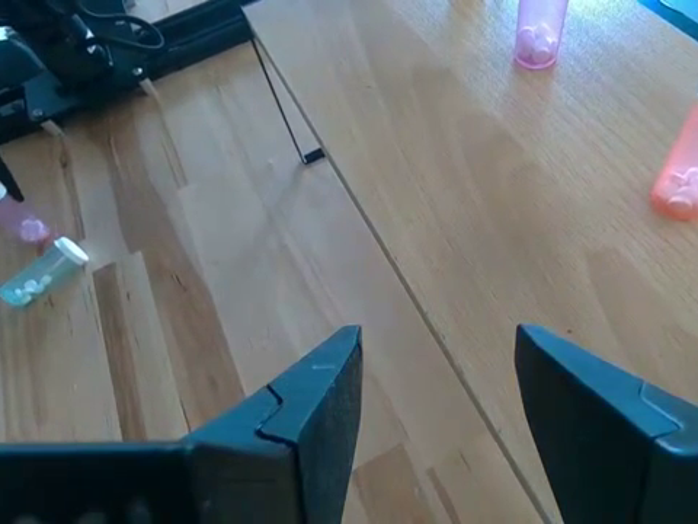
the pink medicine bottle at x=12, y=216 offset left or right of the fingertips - 34.2 cm to the left
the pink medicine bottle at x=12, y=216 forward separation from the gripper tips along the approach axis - 28.6 cm
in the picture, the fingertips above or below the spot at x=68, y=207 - below
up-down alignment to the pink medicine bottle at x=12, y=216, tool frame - 4.7 cm down
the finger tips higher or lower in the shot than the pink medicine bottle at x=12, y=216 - lower
